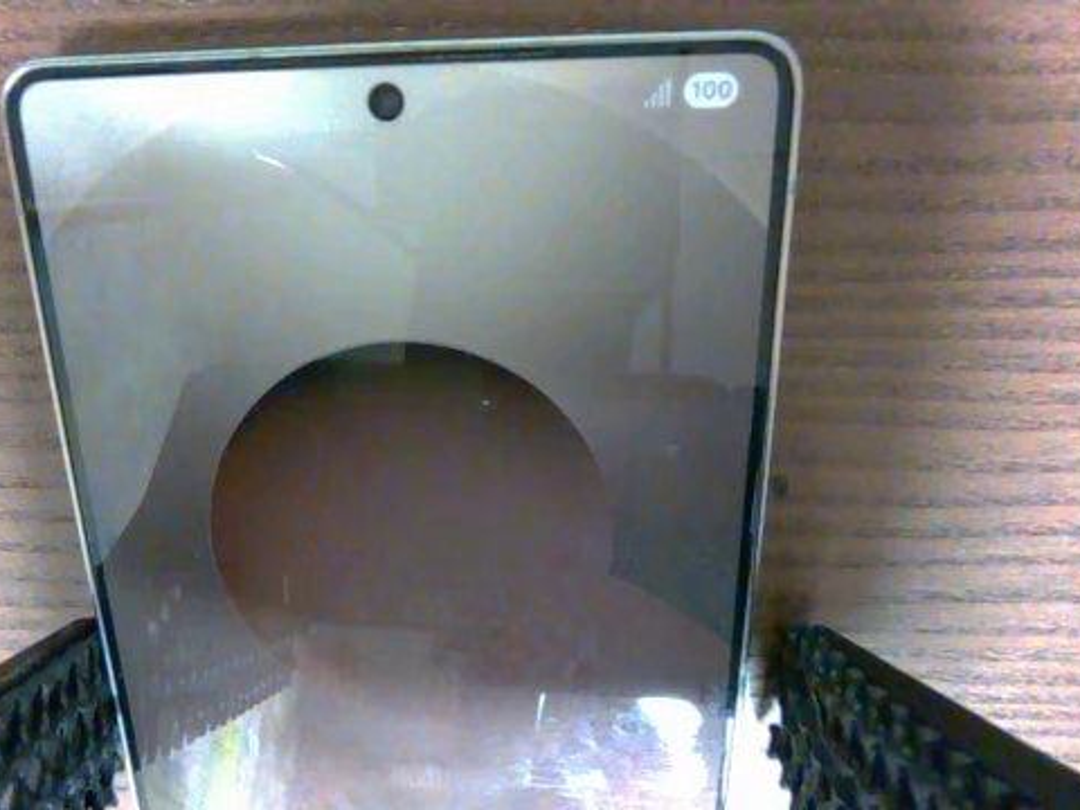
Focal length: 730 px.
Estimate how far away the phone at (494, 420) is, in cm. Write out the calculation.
Actual span: about 7.8 cm
Edges: (59, 420), (770, 420)
Span in the image = 770 - 59 = 711 px
Depth = focal length * actual span / span in the image = 730 * 7.8 / 711 = 8.0 cm
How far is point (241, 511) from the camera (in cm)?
8.4
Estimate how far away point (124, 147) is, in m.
0.072
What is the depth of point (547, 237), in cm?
7.3
